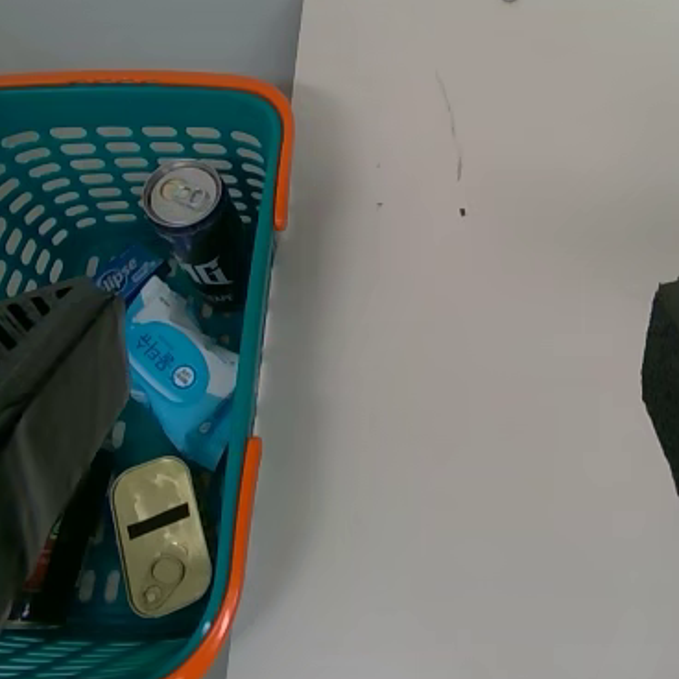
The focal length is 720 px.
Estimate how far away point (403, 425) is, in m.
0.436
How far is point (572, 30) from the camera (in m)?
0.576
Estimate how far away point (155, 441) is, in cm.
55.2
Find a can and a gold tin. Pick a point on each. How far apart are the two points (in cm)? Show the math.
Can: pixel (196, 229), depth ≈ 48.7 cm
Gold tin: pixel (161, 536), depth ≈ 48.9 cm
Offset in the image plane ≈ 21.1 cm
Depth offset = 48.9 - 48.7 = 0.2 cm
Straight-line distance = √(offset in the image plane² + depth offset²) = √(21.1² + 0.2²) = 21.1 cm
